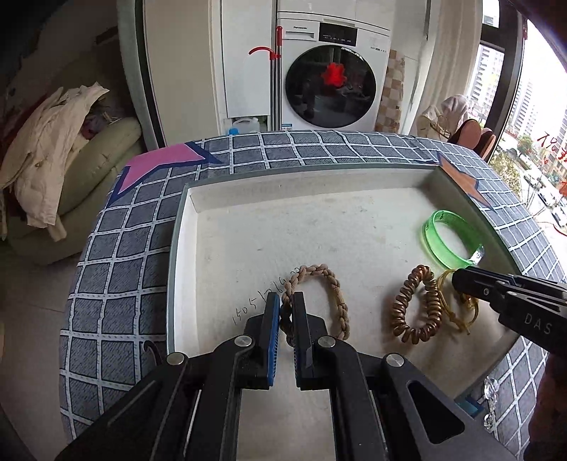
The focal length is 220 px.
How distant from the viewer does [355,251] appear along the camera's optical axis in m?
0.170

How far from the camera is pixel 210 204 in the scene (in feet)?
0.623

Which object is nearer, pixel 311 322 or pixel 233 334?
pixel 311 322

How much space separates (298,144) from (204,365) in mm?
289

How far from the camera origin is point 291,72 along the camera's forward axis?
0.828 metres

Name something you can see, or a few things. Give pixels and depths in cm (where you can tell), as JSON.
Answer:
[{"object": "tray", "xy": [184, 227], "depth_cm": 15.4}, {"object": "braided band", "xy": [320, 301]}]

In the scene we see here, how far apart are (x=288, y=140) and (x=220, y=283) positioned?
230 millimetres

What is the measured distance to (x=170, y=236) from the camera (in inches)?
7.13

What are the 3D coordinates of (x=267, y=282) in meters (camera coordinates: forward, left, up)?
(0.152, 0.013, -0.028)

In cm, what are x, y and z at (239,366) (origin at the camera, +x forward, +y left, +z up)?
(6.6, 1.6, -4.3)

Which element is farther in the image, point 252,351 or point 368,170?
point 368,170

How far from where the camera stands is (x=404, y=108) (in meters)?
1.077

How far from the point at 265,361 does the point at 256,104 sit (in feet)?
4.006

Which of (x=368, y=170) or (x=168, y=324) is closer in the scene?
(x=168, y=324)

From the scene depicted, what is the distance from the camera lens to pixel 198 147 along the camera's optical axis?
0.917ft

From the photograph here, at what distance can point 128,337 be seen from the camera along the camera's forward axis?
12.1 cm

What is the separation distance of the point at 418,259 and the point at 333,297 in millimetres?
89

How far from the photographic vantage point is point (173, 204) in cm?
20.9
